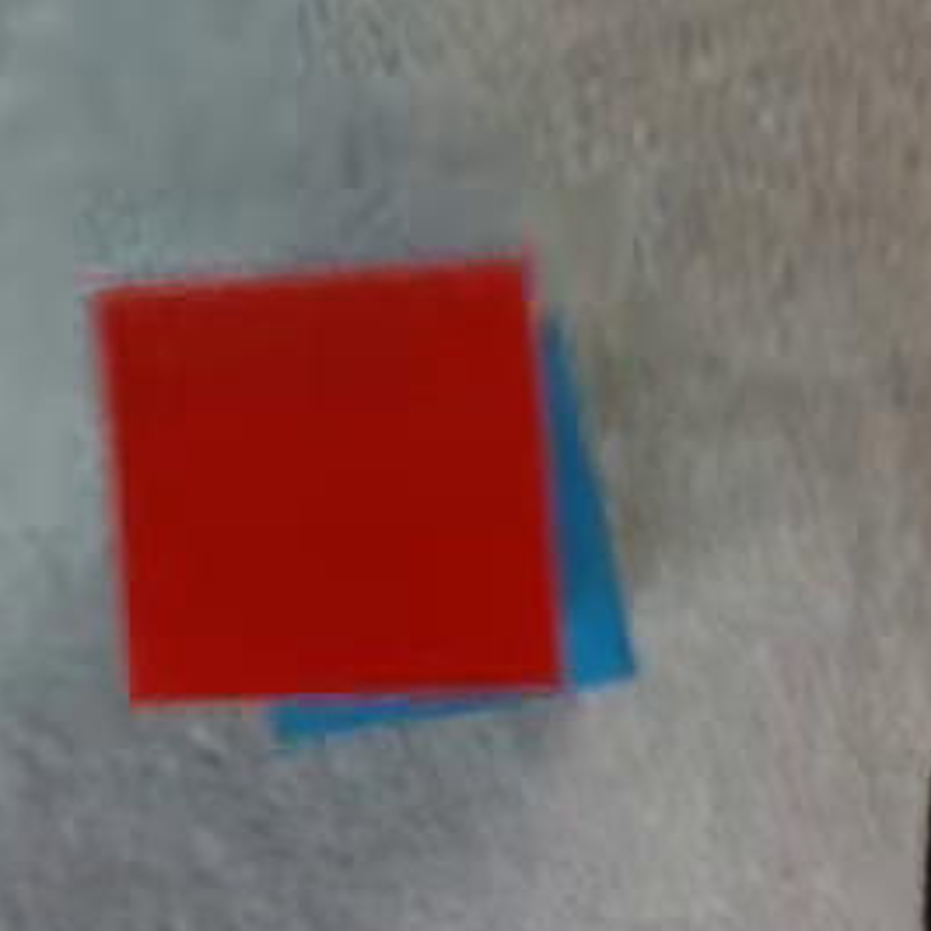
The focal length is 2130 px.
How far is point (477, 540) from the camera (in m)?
0.18
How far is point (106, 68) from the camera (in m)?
0.25
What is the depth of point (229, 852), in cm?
26.0
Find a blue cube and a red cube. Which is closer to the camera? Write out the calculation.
Blue cube: at (596, 572), depth: about 22.0 cm
Red cube: at (327, 481), depth: about 18.0 cm
Comparison: 18.0 < 22.0
Answer: red cube
